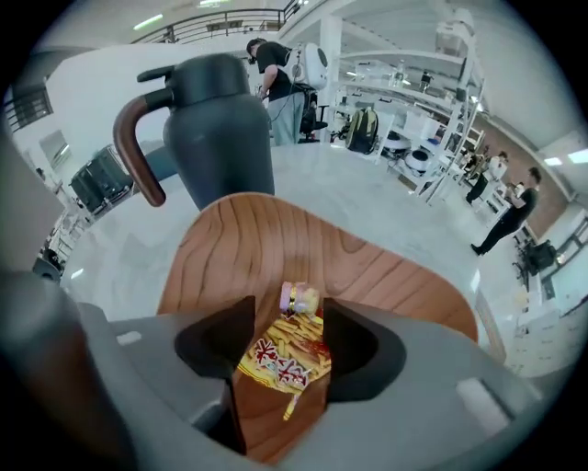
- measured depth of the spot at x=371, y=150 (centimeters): 115.3
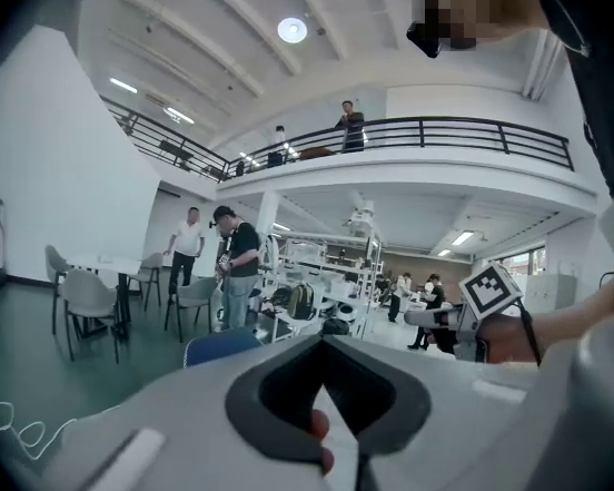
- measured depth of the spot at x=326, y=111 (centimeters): 426.9
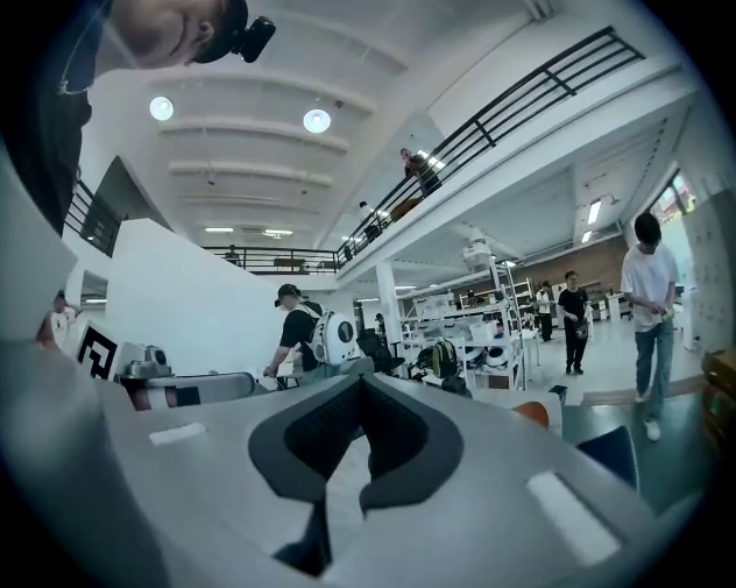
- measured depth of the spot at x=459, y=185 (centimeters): 175.5
